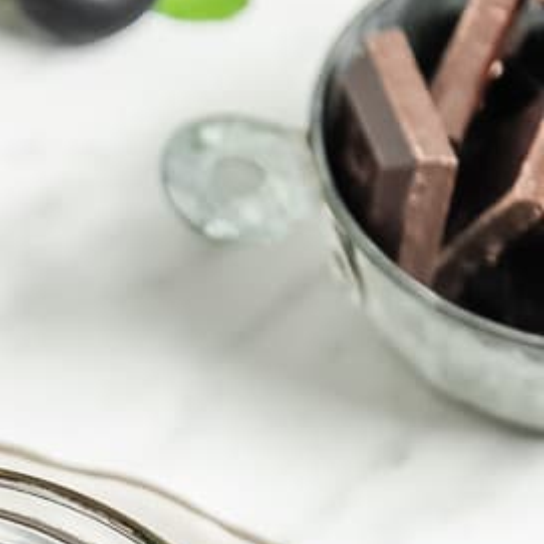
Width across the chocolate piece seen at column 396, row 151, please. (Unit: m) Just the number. 0.013
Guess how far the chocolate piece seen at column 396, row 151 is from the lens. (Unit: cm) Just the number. 46.6
